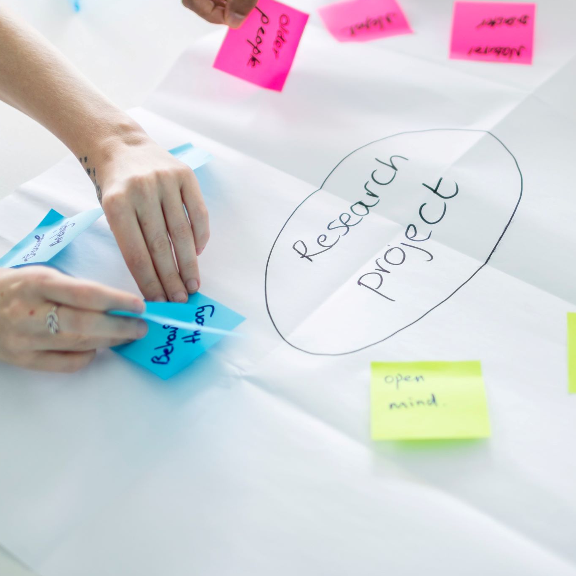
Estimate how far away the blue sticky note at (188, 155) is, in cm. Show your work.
Endpoints: (168, 150), (209, 157)
Real size ~ 4.7 cm
Size in the image = sqrt((209 - 168)**2 + (157 - 150)**2) = 42 px
Focal length ~ 740 px
Distance = focal length * real size / size in the image = 740 * 4.7 / 42 = 82.8 cm
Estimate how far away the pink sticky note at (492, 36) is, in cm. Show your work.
Endpoints: (451, 32), (534, 32)
Real size ~ 11.3 cm
Size in the image = 534 - 451 = 83 px
Distance = focal length * real size / size in the image = 740 * 11.3 / 83 = 100.7 cm
